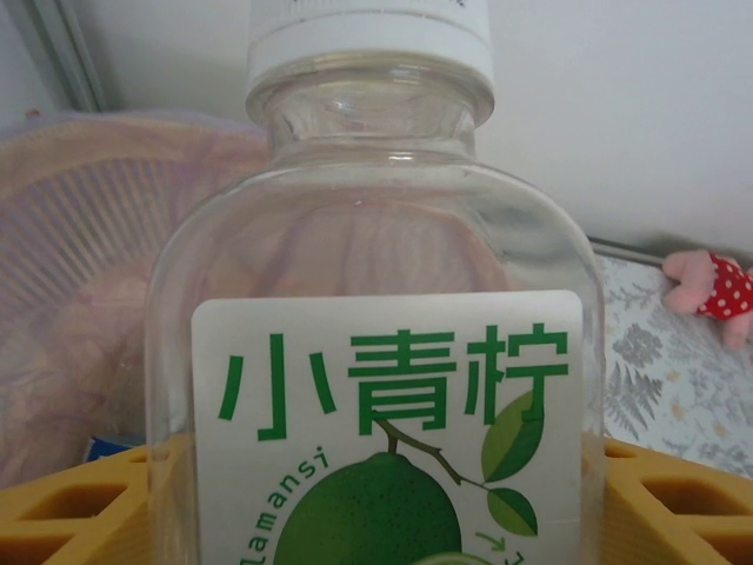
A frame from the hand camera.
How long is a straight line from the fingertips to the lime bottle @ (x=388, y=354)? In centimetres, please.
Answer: 4.4 cm
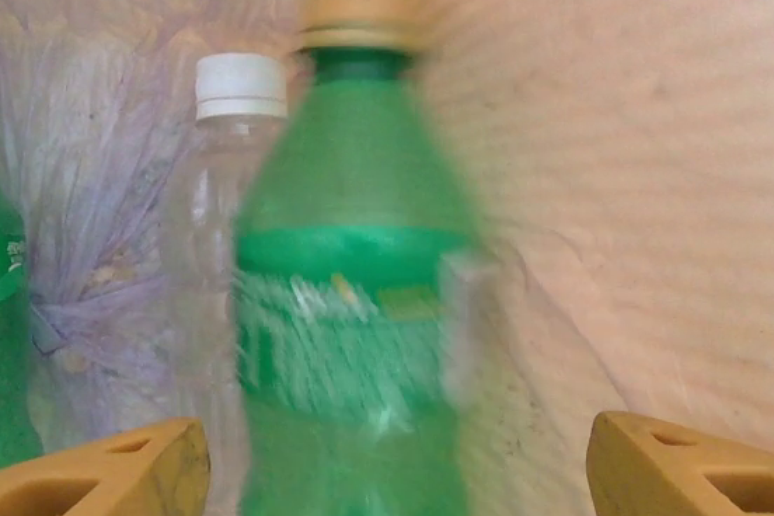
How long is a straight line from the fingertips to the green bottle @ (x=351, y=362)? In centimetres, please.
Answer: 1.7 cm
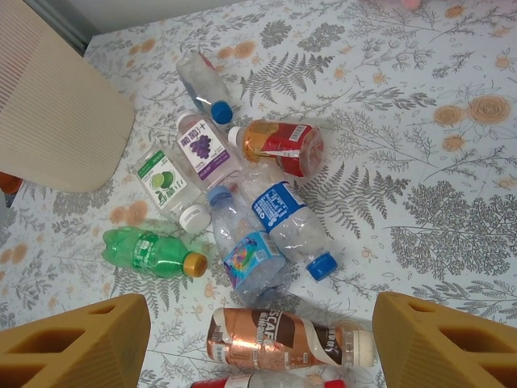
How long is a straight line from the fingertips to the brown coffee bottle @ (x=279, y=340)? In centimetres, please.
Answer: 23.9 cm
